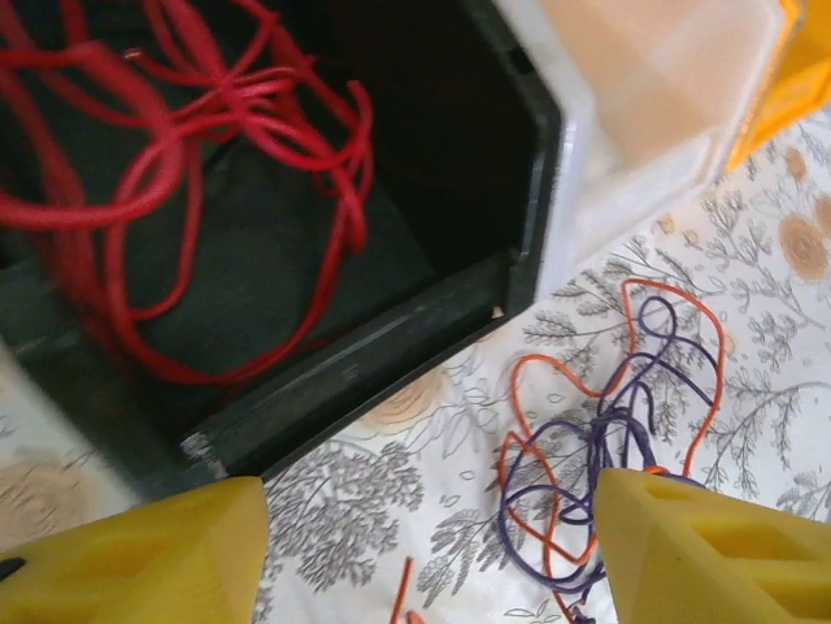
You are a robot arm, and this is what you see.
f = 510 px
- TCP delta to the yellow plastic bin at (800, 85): right: 182 millimeters; up: 65 millimeters; forward: 197 millimeters
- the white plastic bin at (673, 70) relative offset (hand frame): right: 101 millimeters; up: 71 millimeters; forward: 157 millimeters
